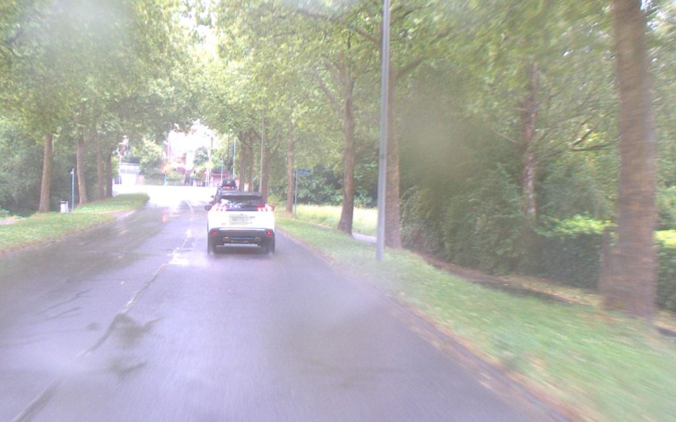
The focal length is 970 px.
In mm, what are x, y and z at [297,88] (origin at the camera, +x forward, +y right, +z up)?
(50656, -2130, 6104)

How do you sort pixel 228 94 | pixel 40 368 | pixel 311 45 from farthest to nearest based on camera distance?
pixel 228 94 → pixel 311 45 → pixel 40 368

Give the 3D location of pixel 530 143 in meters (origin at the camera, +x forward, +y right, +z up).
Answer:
(31.75, 6.18, 2.09)

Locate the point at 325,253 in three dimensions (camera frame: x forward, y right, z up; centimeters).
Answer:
(2438, -33, -101)

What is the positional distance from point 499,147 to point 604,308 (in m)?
22.9

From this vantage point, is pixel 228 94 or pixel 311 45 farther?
pixel 228 94

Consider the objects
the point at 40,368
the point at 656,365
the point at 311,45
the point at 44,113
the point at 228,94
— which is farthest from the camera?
the point at 228,94

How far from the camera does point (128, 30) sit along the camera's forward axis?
1458 inches

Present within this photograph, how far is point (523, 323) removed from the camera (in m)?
10.5

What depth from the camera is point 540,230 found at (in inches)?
1365

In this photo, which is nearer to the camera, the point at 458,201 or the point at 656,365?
the point at 656,365

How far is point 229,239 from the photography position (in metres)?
25.1

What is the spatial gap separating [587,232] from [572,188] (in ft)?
11.4

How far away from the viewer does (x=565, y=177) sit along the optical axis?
115 ft

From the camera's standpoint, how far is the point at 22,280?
1580cm

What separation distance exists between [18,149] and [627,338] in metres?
65.5

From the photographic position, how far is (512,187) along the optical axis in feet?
115

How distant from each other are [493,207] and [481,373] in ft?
94.5

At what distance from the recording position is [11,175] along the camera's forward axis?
71257 millimetres

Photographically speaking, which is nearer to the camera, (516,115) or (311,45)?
(311,45)

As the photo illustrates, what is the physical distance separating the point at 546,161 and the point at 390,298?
78.3 feet

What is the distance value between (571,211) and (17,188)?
4795 centimetres

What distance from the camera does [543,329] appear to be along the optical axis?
1004cm
